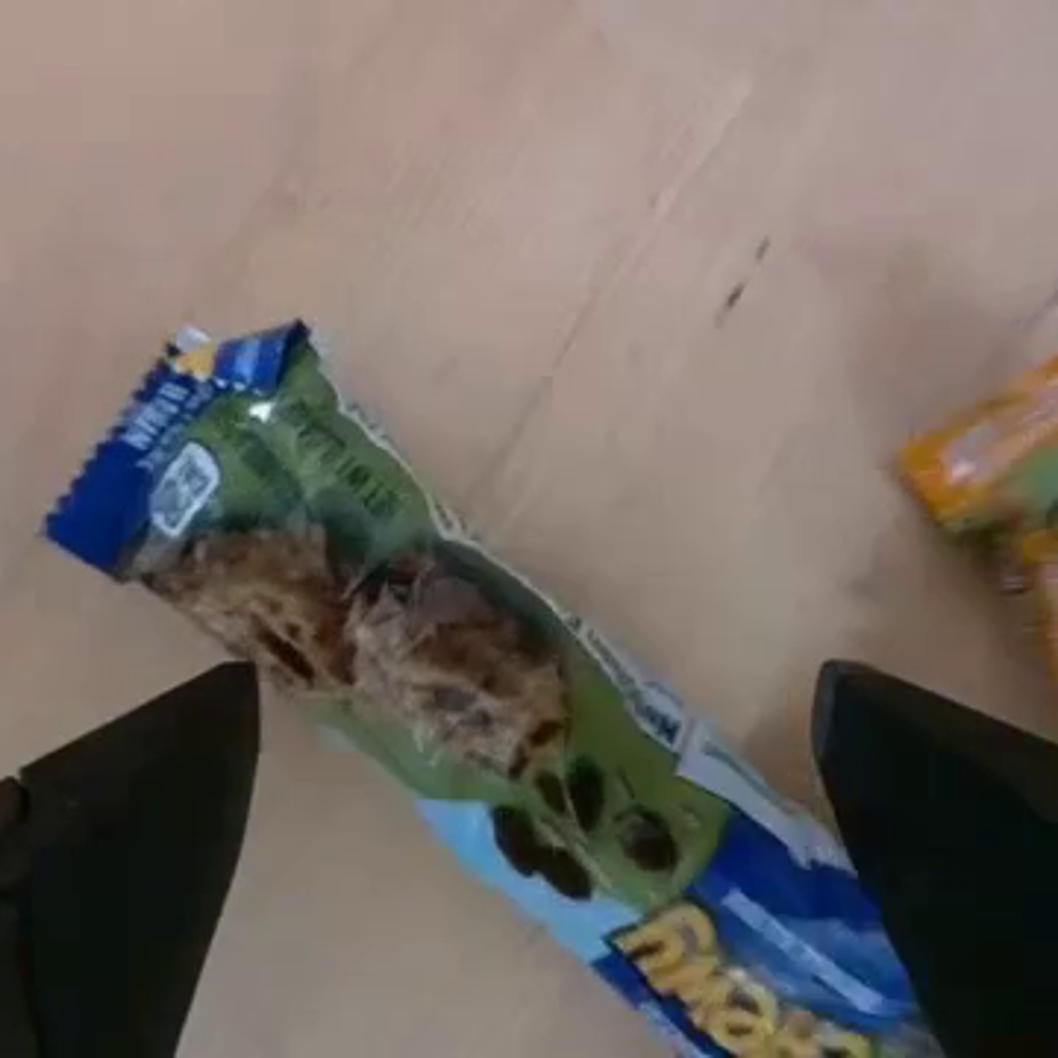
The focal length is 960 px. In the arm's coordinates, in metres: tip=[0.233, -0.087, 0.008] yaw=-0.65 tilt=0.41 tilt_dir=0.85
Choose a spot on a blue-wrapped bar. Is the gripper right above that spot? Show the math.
Blue-wrapped bar: pixel (442, 662)
Where the gripper would land: (507, 705)
Error right in the image: about -0.008 m
Error up in the image: about 0.005 m
Image right, in the arm's axes = (cos(yaw), sin(yaw)) = (cos(-0.65), sin(-0.65)) = (0.796, -0.605)
Image up, in the arm's axes = (-sin(yaw), cos(yaw)) = (0.605, 0.796)
Move = error right * image right + error up * image up = -0.008 * (0.796, -0.605) + 0.005 * (0.605, 0.796) = (-0.003, 0.009) m
New position = tip + move = (0.233, -0.087) + (-0.003, 0.009) = (0.230, -0.078) m
Length of the move = sqrt((-0.003)^2 + 0.009^2) = 0.009 m
Lined up (within 0.02 m)? 0.009 < 0.02, so yes
